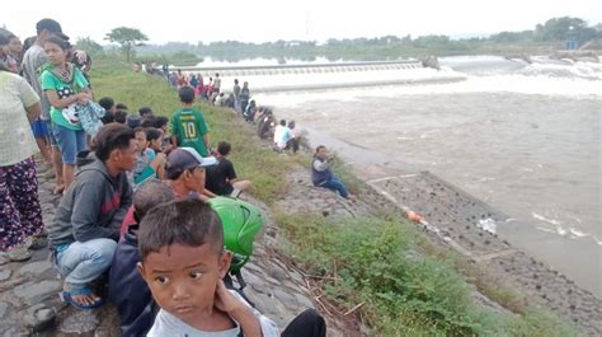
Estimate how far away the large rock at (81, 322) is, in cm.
282.9
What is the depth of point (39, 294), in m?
3.158
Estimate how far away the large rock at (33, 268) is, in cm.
340.6
